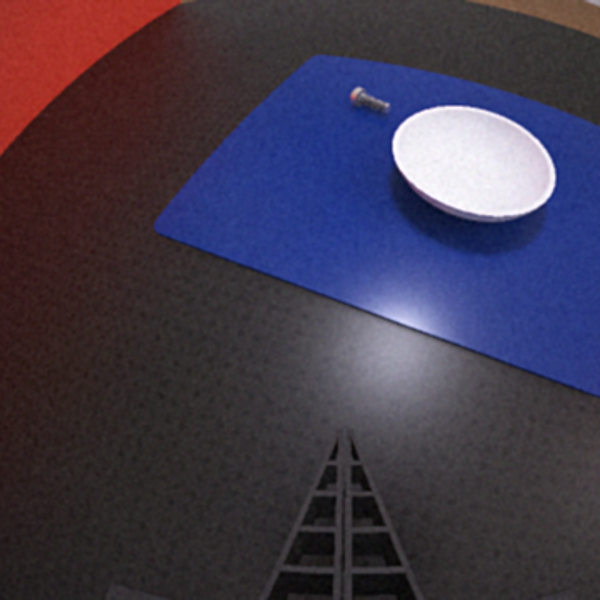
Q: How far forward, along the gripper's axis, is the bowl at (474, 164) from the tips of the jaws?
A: 6.3 in more.
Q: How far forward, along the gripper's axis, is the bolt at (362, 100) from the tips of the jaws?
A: 8.7 in more.
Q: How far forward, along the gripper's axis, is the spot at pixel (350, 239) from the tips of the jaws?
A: 4.6 in more.
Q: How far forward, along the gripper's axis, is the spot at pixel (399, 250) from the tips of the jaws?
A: 4.3 in more.
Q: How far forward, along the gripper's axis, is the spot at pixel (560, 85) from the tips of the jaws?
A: 11.0 in more.
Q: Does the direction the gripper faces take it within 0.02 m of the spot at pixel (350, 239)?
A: No
